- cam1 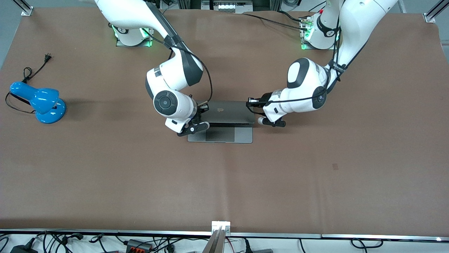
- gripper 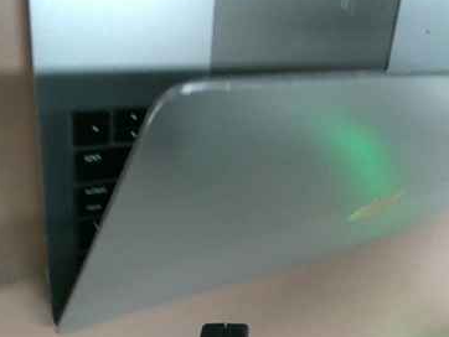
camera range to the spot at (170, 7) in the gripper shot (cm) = 22.5
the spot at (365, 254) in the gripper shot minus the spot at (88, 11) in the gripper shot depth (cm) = 18.4
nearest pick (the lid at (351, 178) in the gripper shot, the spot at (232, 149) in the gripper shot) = spot at (232, 149) in the gripper shot
